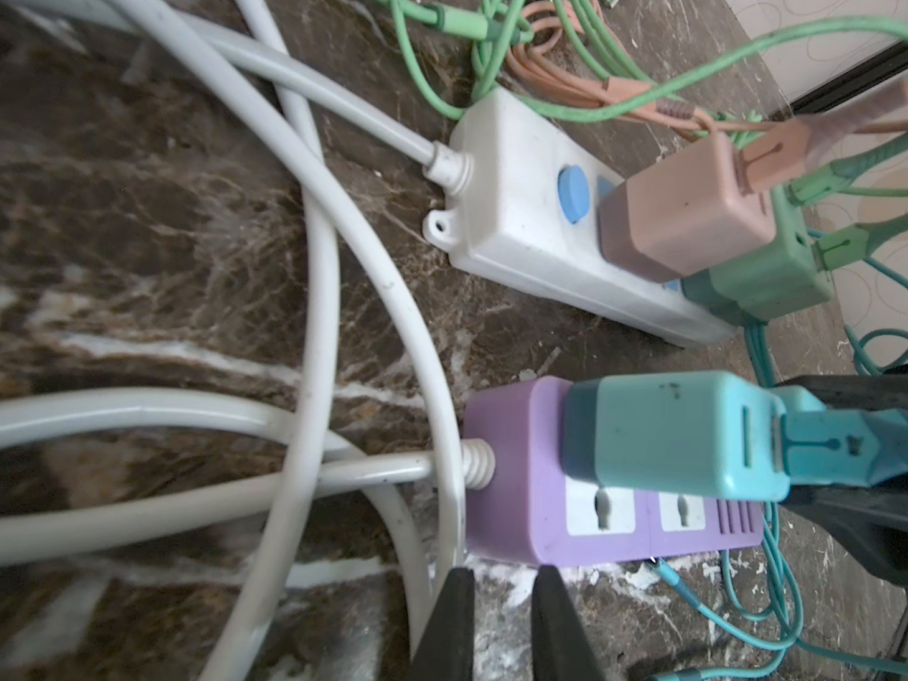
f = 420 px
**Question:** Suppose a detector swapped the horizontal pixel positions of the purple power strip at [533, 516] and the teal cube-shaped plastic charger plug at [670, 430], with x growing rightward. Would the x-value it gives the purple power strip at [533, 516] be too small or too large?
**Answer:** too large

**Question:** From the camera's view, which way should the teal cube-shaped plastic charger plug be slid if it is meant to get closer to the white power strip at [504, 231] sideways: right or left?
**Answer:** left

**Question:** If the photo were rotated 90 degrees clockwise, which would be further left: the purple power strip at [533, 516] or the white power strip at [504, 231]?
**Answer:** the purple power strip

